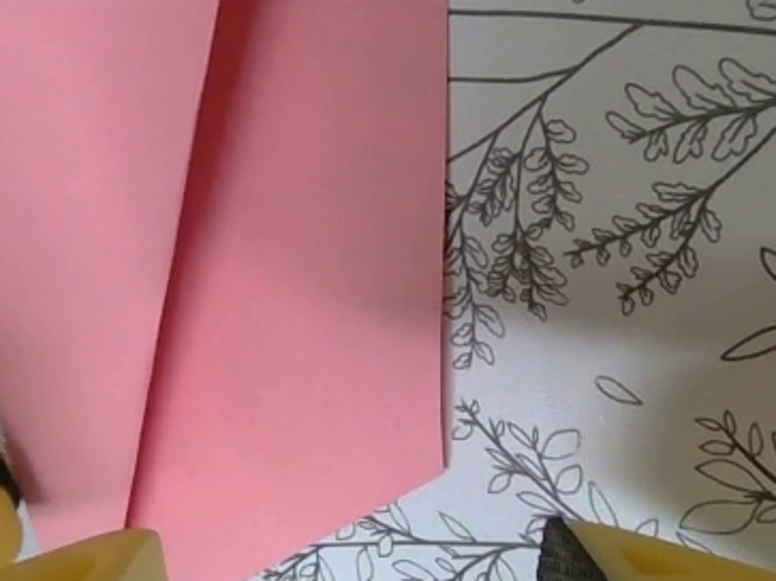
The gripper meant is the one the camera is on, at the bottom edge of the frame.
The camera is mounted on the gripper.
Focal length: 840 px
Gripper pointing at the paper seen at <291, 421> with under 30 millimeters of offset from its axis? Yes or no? Yes.
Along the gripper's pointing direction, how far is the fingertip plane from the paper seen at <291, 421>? 3.8 centimeters from the fingertips.
